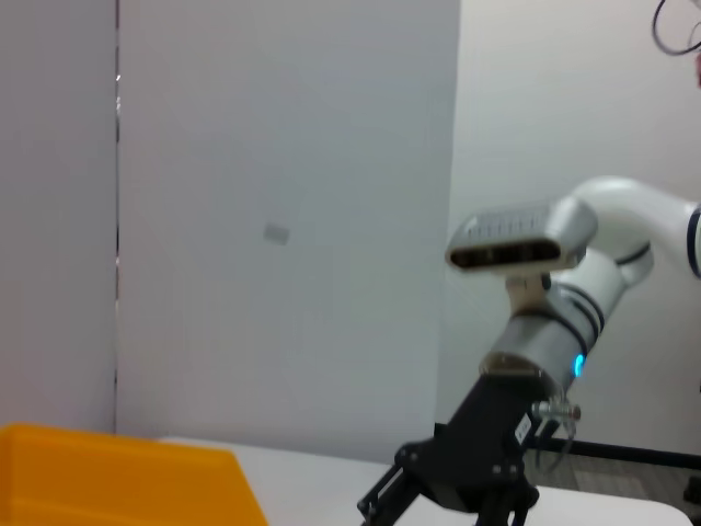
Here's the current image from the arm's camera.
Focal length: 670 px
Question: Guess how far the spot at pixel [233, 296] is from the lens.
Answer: About 32.1in

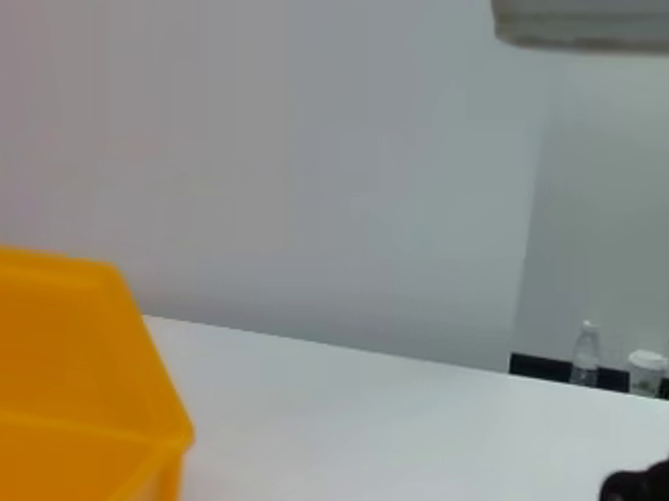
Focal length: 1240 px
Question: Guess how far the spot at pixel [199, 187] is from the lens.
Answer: About 31.0in

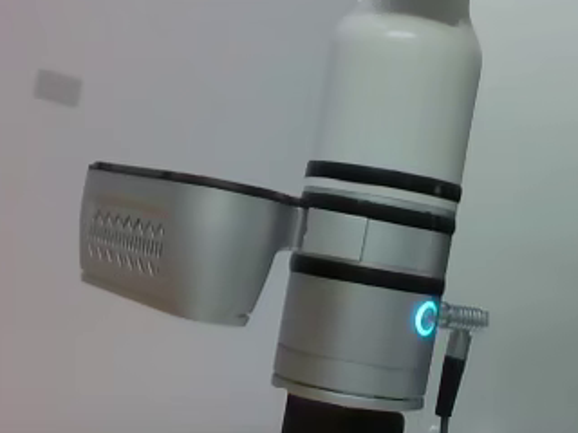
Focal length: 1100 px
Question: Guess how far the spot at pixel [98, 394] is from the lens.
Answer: About 31.0in

